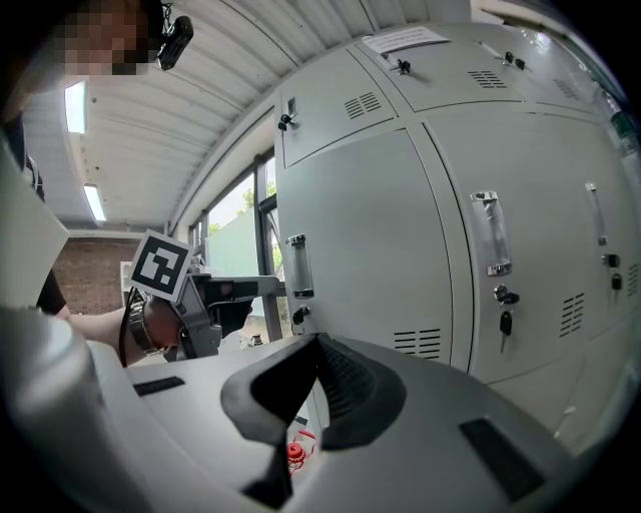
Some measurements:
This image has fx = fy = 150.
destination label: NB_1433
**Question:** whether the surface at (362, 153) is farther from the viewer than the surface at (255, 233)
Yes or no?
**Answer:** no

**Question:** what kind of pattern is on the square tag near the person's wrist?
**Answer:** black and white blocky marker

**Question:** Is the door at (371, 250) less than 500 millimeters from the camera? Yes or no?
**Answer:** yes

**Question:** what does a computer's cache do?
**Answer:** it keeps recently or often used data close at hand so it can be reached faster.

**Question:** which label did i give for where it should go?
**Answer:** the label you gave is NB_1433.

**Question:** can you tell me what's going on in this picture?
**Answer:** a gripper is held out in front of a bank of grey lockers with keys in their locks, while a person with another device on their arm stands to the left.

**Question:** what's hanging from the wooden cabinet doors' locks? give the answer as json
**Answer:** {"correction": "the cabinet doors look like grey metal, not wood", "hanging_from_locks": "keys"}

